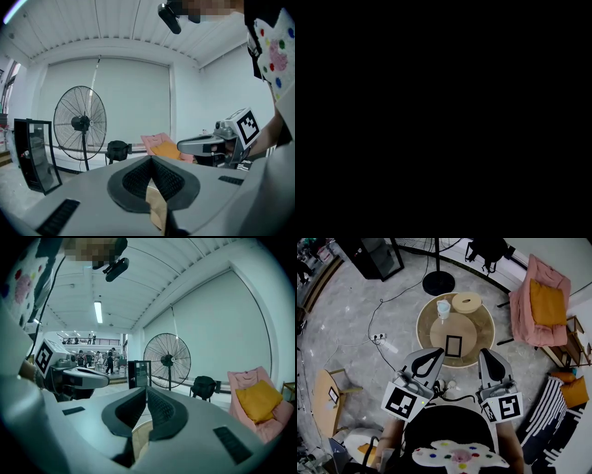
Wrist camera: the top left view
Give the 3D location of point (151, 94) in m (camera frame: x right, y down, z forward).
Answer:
(0.100, -0.534, 1.661)

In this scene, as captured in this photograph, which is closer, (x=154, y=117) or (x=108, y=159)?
(x=108, y=159)

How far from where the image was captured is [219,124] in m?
0.152

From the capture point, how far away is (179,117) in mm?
1561

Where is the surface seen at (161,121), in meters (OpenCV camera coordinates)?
(0.317, 0.091, 1.688)

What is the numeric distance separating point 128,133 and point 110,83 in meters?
1.107

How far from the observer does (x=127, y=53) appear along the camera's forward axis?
1452mm

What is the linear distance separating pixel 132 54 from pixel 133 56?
5.9 cm

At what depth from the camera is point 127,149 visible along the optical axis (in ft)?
4.387

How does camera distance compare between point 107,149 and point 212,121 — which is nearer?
point 107,149

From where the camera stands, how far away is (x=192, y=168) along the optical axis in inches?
2.45

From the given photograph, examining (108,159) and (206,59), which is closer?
(108,159)

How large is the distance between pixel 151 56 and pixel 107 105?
1530mm

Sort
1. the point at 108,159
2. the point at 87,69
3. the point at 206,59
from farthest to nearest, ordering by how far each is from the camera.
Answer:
the point at 206,59
the point at 87,69
the point at 108,159

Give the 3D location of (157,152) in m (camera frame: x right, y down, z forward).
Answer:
(0.134, 0.466, 0.971)

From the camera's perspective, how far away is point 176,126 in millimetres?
1547

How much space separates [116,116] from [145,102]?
2.132 ft

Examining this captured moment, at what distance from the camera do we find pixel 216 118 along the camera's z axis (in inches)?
58.82

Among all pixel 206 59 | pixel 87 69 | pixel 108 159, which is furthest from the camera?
pixel 206 59

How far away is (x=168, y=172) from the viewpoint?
0.069 metres

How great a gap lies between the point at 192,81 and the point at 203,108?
779 millimetres

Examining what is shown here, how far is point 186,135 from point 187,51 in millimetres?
2184

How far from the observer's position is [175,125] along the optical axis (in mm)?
1558
